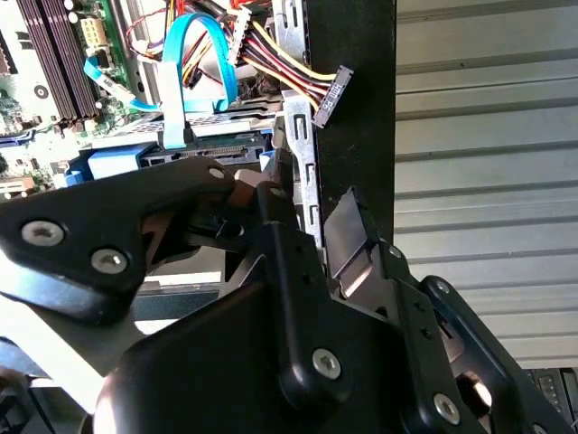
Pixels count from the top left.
How far is it from the point at x=290, y=271 over to the point at x=514, y=339?
[A] 287 millimeters [B] 475 millimeters [C] 787 millimeters [D] 1303 millimeters
B
Estimate the camera's range to the point at x=521, y=293.
[A] 592 millimeters [B] 1239 millimeters [C] 857 millimeters [D] 409 millimeters
D
Let me know the depth of the point at x=208, y=409.
[A] 56 millimeters [B] 7 millimeters [C] 14 millimeters [D] 28 millimeters
A
Based on this photo, what's the distance between the point at x=208, y=409 and the point at x=27, y=41?
[A] 48 millimeters [B] 356 millimeters [C] 183 millimeters [D] 94 millimeters
B
